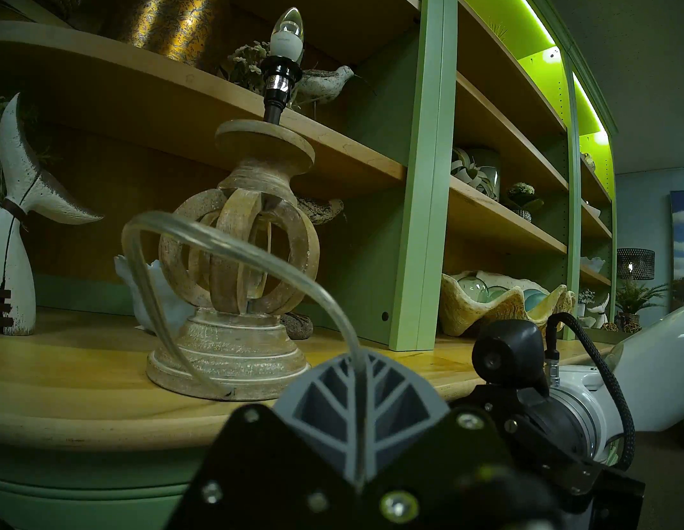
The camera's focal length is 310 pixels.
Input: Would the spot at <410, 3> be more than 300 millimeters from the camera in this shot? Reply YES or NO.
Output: YES
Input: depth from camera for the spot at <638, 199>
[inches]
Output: I'd say 100.1 inches.
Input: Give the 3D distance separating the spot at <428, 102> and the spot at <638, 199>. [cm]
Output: Looks like 345.1 centimeters.
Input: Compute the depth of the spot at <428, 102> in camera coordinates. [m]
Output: About 0.552 meters.
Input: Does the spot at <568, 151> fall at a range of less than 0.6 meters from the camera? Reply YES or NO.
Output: NO
